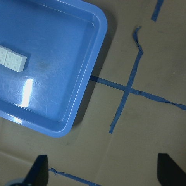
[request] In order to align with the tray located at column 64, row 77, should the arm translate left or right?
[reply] left
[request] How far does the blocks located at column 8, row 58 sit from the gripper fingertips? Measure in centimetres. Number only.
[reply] 29.3
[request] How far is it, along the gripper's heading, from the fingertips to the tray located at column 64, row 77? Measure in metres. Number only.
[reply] 0.222
